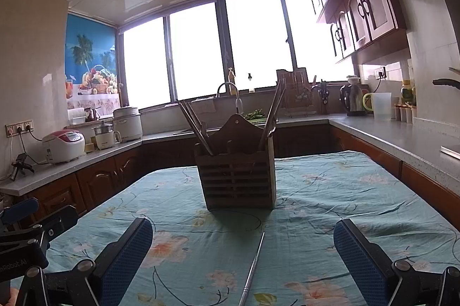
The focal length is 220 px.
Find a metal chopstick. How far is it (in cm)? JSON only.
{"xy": [253, 266], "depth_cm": 23.8}
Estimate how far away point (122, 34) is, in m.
1.95
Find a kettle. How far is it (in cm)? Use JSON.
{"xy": [350, 93], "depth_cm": 127.5}
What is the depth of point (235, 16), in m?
1.78
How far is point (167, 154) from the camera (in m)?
1.50
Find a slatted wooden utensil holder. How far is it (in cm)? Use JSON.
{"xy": [237, 177], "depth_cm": 38.3}
